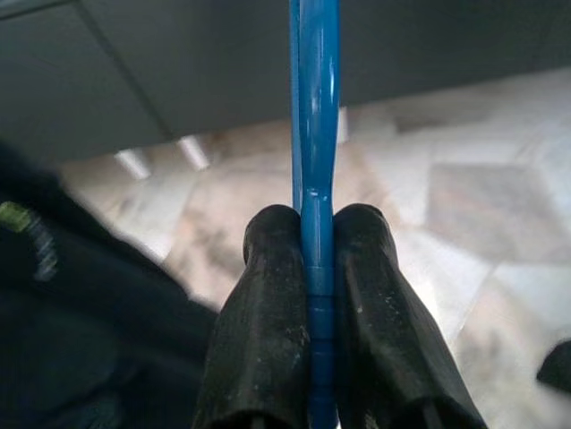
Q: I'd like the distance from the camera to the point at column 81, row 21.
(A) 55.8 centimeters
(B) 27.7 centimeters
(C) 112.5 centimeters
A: (A) 55.8 centimeters
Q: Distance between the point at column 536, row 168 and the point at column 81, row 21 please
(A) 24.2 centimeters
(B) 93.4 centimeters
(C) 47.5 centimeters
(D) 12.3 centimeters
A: (B) 93.4 centimeters
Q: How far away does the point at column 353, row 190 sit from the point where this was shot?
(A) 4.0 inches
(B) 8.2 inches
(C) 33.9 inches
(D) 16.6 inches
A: (C) 33.9 inches
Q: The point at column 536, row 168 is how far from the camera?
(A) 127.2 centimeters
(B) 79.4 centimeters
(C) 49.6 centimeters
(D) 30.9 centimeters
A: (B) 79.4 centimeters
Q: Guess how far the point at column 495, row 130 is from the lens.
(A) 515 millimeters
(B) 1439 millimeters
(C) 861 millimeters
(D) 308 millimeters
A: (C) 861 millimeters
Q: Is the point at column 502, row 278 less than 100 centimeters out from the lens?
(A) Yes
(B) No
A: (A) Yes
